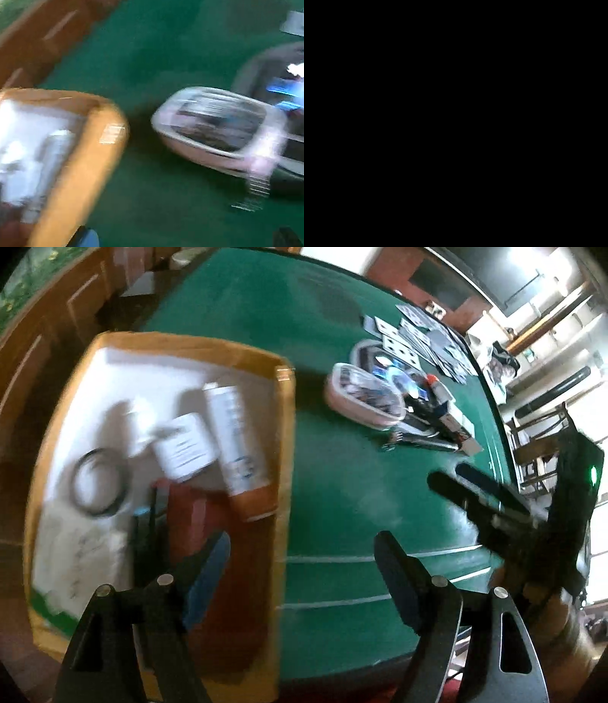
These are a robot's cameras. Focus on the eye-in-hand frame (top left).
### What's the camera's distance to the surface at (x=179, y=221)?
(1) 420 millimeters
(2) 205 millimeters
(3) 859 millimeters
2

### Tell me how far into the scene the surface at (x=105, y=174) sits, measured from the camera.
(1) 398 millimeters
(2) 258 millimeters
2

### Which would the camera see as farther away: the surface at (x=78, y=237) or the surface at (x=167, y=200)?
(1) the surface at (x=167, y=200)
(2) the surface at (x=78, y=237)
1

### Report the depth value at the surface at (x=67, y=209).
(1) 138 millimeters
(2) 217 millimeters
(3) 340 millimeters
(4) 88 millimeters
2

